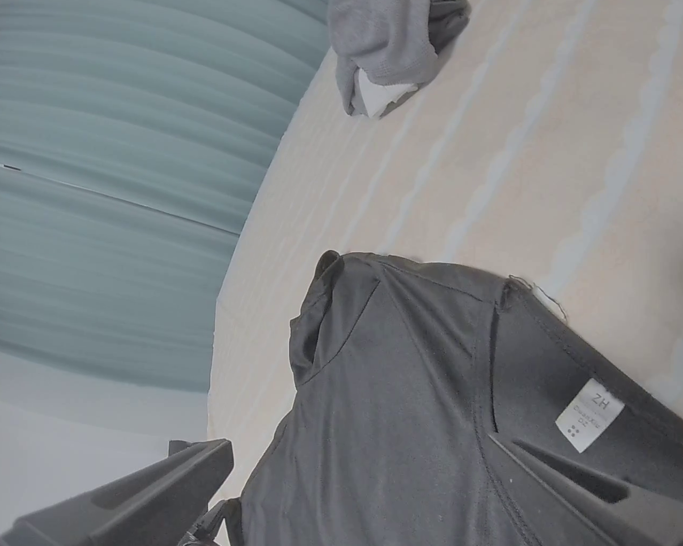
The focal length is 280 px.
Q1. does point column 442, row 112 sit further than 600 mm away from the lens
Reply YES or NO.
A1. NO

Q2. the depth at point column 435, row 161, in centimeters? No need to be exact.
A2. Around 23 cm

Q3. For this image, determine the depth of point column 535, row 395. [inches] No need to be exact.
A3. Around 4 in

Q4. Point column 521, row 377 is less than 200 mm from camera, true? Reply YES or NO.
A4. YES

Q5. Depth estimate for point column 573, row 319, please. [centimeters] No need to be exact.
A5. Around 11 cm

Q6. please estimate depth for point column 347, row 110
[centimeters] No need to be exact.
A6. Around 44 cm

